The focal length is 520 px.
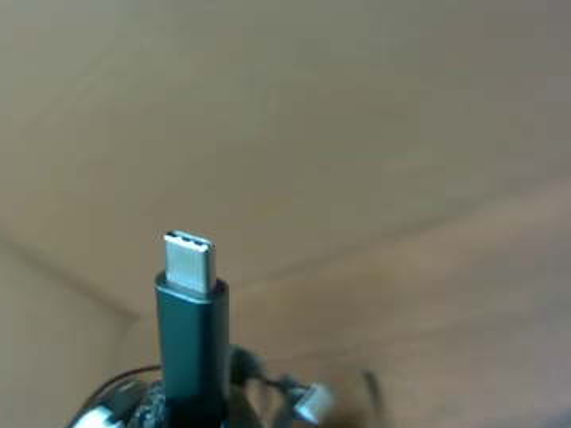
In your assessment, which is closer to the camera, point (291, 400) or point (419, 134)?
point (291, 400)

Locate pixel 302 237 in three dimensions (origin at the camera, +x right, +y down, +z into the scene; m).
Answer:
(0.024, 0.037, 0.816)

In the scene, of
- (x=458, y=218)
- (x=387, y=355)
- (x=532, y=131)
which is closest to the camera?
(x=532, y=131)

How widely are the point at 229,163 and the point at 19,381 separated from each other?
2.273 ft

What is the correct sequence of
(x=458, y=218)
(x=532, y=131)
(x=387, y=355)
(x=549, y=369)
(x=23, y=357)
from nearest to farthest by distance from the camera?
(x=549, y=369)
(x=532, y=131)
(x=387, y=355)
(x=458, y=218)
(x=23, y=357)

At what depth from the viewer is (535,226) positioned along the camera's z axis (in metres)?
0.63

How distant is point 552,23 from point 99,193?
2.198 ft

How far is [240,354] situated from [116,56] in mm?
389

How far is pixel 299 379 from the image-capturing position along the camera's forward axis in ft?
2.42

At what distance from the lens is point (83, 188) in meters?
0.85

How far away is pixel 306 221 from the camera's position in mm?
787

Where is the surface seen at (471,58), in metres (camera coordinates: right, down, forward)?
(0.185, -0.157, 0.552)

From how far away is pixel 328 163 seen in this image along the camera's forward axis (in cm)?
69.4

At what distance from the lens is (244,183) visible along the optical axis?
754mm

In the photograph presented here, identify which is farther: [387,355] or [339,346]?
[339,346]

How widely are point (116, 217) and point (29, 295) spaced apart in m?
0.36

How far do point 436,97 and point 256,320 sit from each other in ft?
1.57

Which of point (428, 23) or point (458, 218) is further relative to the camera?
point (458, 218)

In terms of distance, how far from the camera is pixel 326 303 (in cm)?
79.3

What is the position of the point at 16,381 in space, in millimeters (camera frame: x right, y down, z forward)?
(-558, 349, 1001)

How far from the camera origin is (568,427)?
1.588ft

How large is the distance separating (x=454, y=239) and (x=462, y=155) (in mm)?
116

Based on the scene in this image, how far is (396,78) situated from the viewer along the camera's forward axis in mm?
583
